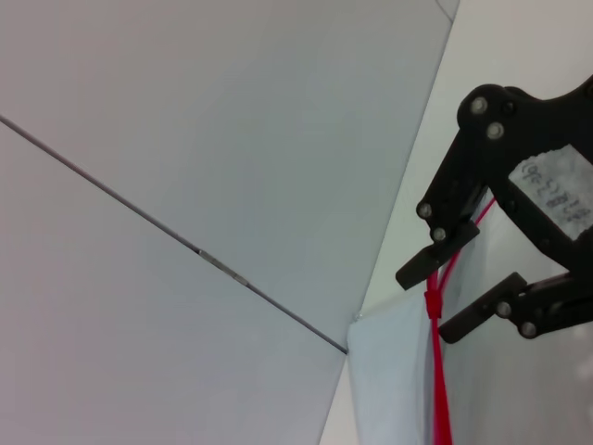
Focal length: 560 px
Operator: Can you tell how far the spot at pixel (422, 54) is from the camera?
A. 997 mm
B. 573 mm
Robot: B.
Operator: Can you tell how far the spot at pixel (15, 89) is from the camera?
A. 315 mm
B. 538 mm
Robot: A.
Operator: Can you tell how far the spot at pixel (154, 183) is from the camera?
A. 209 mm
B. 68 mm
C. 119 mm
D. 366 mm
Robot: D.
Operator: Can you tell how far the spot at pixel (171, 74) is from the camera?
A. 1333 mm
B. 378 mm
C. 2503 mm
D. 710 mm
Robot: B.
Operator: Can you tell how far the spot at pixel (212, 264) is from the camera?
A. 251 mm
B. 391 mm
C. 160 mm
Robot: B.
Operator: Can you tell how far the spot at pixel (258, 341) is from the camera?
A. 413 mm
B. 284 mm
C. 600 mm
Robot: A.
